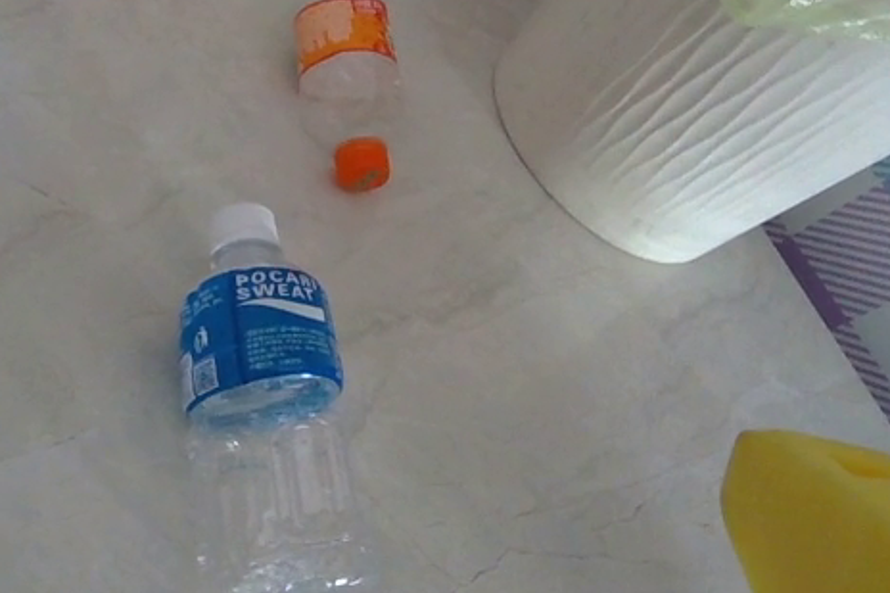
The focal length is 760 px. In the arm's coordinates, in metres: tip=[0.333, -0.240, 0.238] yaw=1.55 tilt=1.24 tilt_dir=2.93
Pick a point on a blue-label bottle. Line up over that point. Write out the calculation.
Blue-label bottle: at (261, 344)
Going straight down, the gripper lands: below the picture
Gap right in the picture: about 0.046 m
Gap up in the picture: about 0.109 m
Picture right, in the arm's axes = (cos(yaw), sin(yaw)) = (cos(1.55), sin(1.55)) = (0.021, 1.000)
Picture up, in the arm's axes = (-sin(yaw), cos(yaw)) = (-1.000, 0.021)
Move = gap right * picture right + gap up * picture up = 0.046 * (0.021, 1.000) + 0.109 * (-1.000, 0.021) = (-0.108, 0.048) m
New position = tip + move = (0.333, -0.240) + (-0.108, 0.048) = (0.225, -0.192) m
Distance to move = sqrt((-0.108)^2 + 0.048^2) = 0.118 m
Lined up to begin with (within 0.02 m)? 0.118 >= 0.02, so no
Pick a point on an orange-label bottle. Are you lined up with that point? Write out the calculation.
Orange-label bottle: at (344, 41)
Going straight down, the gripper lands: below the picture
Gap right in the picture: about 0.082 m
Gap up in the picture: about 0.317 m
Picture right, in the arm's axes = (cos(yaw), sin(yaw)) = (cos(1.55), sin(1.55)) = (0.021, 1.000)
Picture up, in the arm's axes = (-sin(yaw), cos(yaw)) = (-1.000, 0.021)
Move = gap right * picture right + gap up * picture up = 0.082 * (0.021, 1.000) + 0.317 * (-1.000, 0.021) = (-0.315, 0.089) m
New position = tip + move = (0.333, -0.240) + (-0.315, 0.089) = (0.018, -0.151) m
Distance to move = sqrt((-0.315)^2 + 0.089^2) = 0.327 m
Lined up (within 0.02 m)? 0.327 >= 0.02, so no
